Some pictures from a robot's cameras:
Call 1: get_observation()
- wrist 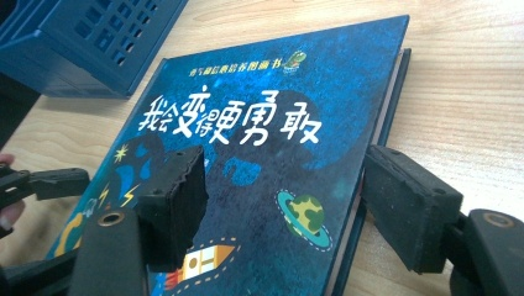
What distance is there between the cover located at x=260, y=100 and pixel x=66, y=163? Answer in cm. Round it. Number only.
25

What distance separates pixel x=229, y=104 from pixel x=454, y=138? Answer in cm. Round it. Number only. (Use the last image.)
12

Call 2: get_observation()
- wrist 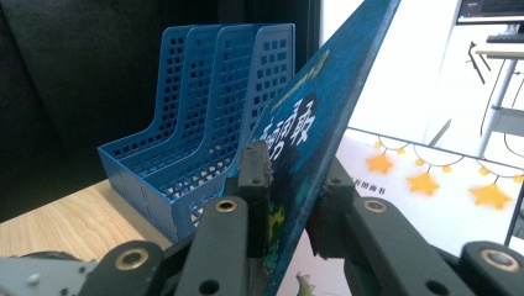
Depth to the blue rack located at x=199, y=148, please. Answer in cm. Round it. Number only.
45

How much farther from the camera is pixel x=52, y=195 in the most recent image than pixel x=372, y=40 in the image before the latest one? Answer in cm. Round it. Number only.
97

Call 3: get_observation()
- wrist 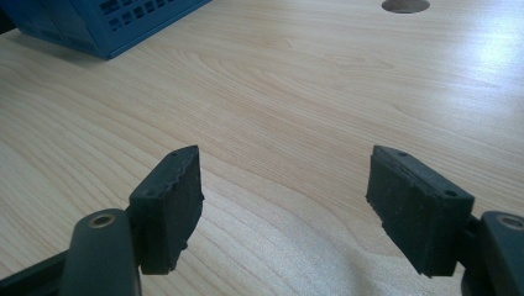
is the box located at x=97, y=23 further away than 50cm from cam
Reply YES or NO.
NO

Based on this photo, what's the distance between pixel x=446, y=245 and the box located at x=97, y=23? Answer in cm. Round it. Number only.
36

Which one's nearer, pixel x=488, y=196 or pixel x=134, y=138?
pixel x=488, y=196

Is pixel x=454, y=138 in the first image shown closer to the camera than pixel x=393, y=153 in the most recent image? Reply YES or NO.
NO

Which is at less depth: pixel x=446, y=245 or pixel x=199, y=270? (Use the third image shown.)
pixel x=446, y=245

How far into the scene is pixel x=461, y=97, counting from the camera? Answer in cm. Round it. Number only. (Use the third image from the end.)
12

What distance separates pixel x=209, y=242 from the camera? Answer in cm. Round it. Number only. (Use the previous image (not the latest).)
6

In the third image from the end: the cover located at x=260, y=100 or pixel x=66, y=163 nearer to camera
cover located at x=260, y=100

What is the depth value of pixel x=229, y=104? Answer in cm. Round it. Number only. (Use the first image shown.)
17

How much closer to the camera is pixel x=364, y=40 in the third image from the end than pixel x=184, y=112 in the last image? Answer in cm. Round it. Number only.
9

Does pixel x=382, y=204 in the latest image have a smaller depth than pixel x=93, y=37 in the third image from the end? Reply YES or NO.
YES

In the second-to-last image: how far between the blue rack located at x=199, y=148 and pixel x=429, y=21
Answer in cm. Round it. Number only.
149

